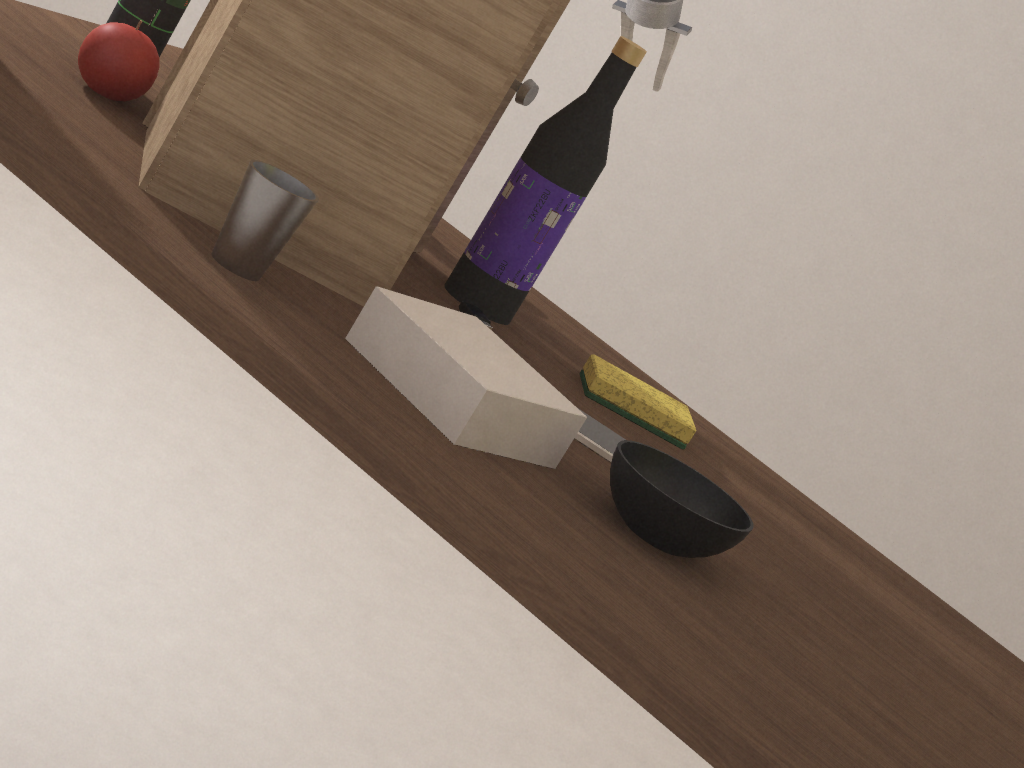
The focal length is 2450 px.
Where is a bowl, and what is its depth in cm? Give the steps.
Location: (666, 514)
Edge pixels: (611, 466), (732, 546)
Apparent span = sqrt((732 - 611)^2 + (546 - 466)^2) = 145 px
Real span: about 11.8 cm
Distance = focal length * real span / apparent span = 2450 * 11.8 / 145 = 199.4 cm
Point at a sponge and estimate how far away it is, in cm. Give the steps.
Location: (637, 401)
Edge pixels: (581, 370), (694, 433)
Apparent span = sqrt((694 - 581)^2 + (433 - 370)^2) = 129 px
Real span: about 12.7 cm
Distance = focal length * real span / apparent span = 2450 * 12.7 / 129 = 241.2 cm
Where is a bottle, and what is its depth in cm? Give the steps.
Location: (542, 195)
Edge pixels: (476, 306), (633, 43)
Apparent span = sqrt((633 - 476)^2 + (306 - 43)^2) = 306 px
Real span: about 29.7 cm
Distance = focal length * real span / apparent span = 2450 * 29.7 / 306 = 237.8 cm
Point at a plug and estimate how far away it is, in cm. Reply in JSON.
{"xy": [474, 311], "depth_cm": 236.1}
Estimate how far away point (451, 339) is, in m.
2.029
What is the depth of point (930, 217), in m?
5.102
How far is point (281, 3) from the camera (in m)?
2.094
